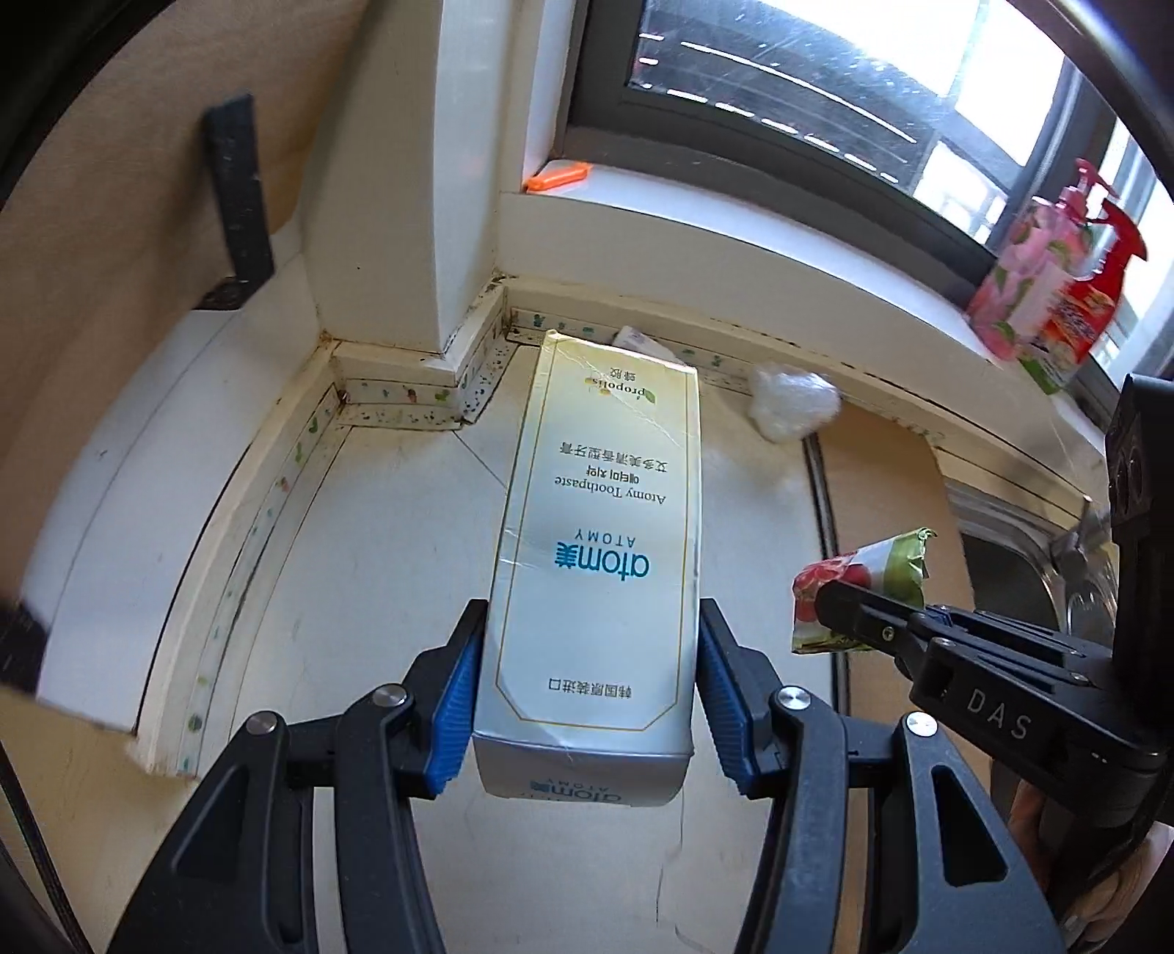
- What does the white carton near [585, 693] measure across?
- 49 millimetres
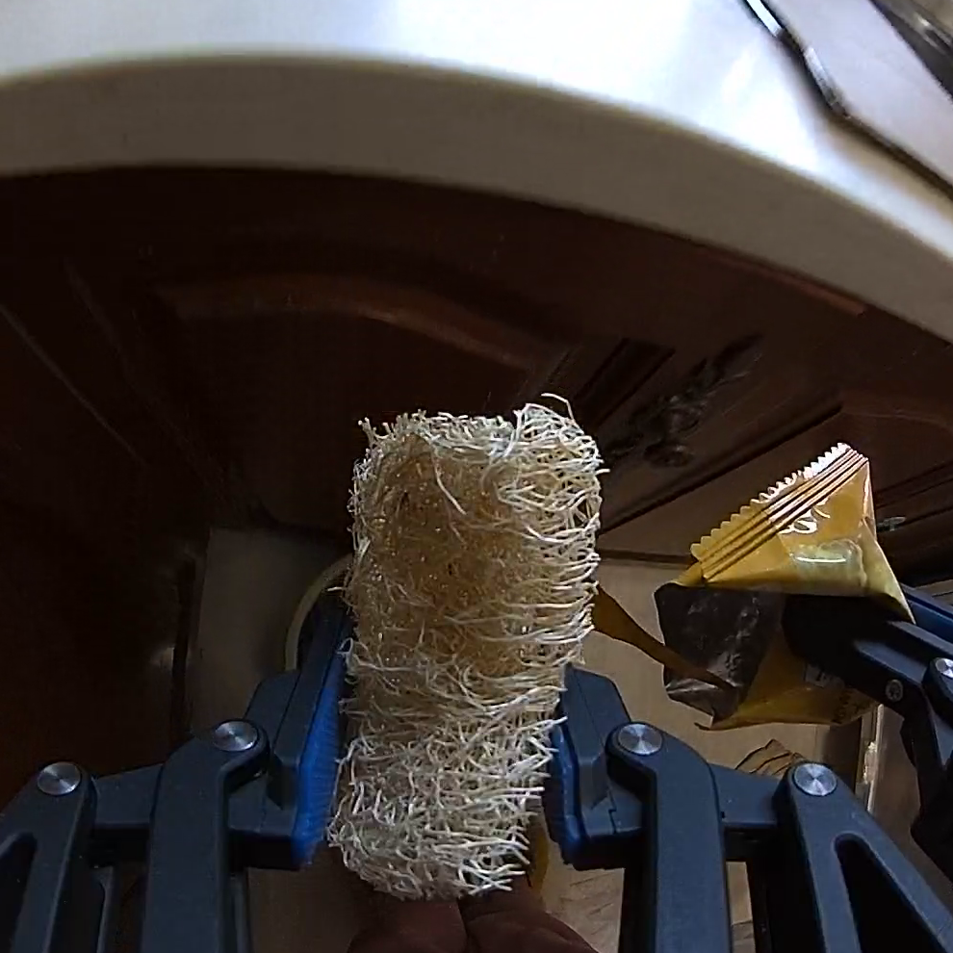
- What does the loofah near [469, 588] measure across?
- 36 millimetres
